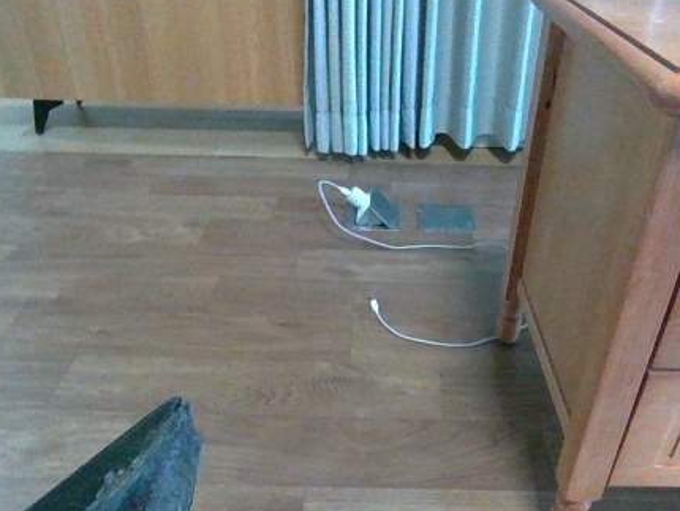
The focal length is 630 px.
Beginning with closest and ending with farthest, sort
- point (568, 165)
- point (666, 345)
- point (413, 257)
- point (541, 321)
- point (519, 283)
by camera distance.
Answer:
1. point (666, 345)
2. point (568, 165)
3. point (541, 321)
4. point (519, 283)
5. point (413, 257)

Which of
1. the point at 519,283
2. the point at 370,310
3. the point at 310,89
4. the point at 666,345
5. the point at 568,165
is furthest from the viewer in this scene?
the point at 310,89

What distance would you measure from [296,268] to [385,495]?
0.538 metres

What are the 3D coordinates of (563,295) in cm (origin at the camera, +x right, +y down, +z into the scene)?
(23.9, 4.2, 65.7)

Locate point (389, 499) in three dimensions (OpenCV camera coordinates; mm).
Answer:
(59, 287, 724)

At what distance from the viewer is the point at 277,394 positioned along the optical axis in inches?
35.08

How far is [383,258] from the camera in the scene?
47.50 inches

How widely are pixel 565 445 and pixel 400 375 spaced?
1.111 ft

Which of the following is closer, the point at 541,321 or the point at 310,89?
the point at 541,321

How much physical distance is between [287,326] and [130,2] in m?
1.002

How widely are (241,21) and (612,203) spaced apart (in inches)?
50.77

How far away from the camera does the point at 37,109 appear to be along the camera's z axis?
5.913 feet

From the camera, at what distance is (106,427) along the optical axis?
843 millimetres

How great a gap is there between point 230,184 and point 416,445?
2.932ft

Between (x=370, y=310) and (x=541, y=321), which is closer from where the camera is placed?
(x=541, y=321)

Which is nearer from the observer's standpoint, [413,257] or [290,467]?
[290,467]

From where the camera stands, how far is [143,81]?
1.692 meters

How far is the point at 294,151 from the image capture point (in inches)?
66.46

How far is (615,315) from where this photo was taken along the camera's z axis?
485mm

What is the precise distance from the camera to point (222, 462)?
2.571ft

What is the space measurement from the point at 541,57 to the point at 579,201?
0.223 metres

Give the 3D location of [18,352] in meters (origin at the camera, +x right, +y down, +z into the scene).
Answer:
(-0.488, 0.148, 0.985)

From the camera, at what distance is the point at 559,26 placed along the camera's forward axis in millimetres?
635
